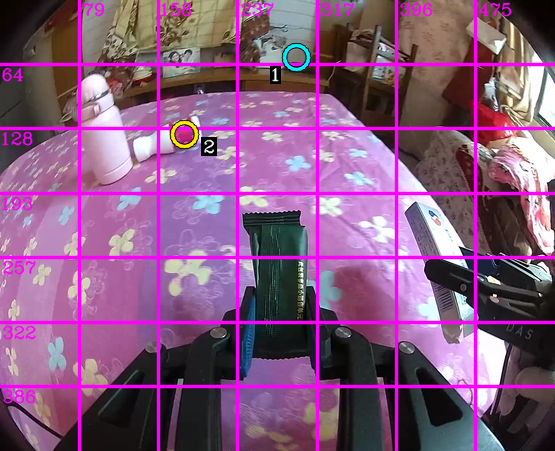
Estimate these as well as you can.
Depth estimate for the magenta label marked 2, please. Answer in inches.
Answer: 10.5
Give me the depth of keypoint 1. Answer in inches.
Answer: 45.3
